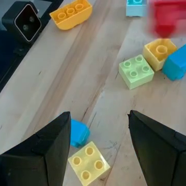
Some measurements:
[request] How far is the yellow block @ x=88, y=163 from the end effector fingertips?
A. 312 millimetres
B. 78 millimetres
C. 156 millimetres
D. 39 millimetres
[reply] B
